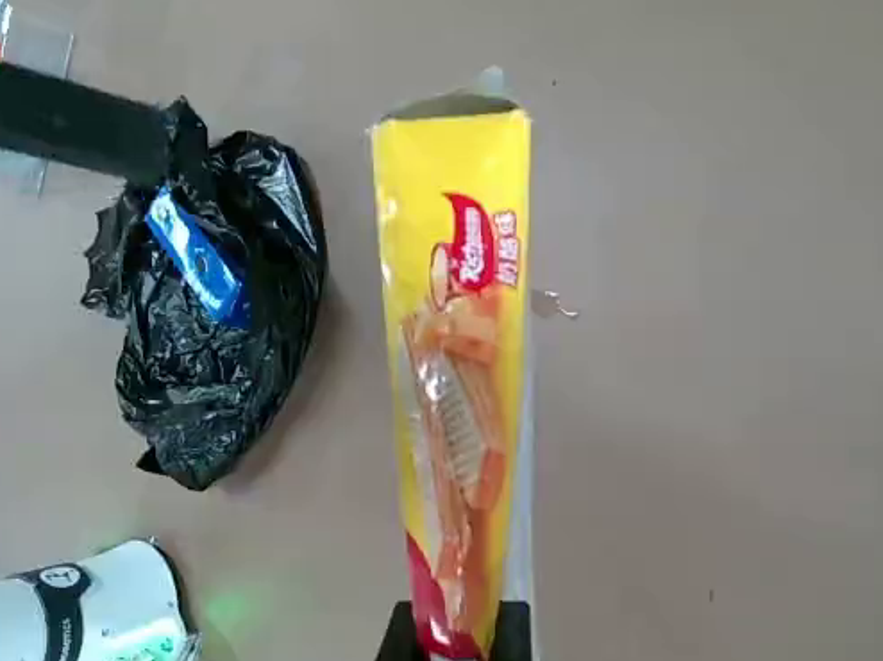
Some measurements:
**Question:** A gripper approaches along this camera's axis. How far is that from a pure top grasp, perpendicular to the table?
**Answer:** about 33°

